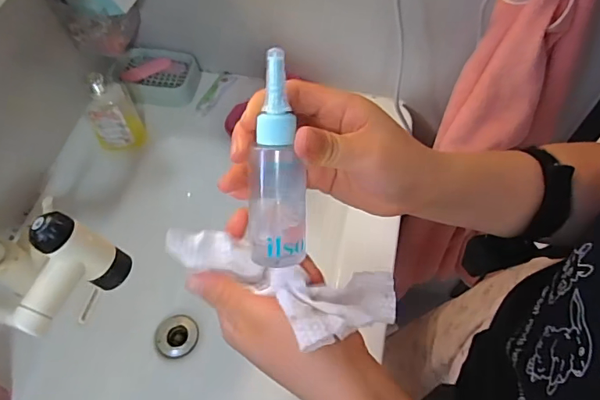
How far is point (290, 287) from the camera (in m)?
0.276
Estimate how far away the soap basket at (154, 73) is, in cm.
74.3
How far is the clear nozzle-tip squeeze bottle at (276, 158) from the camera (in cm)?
27.5
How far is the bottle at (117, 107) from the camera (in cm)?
66.4
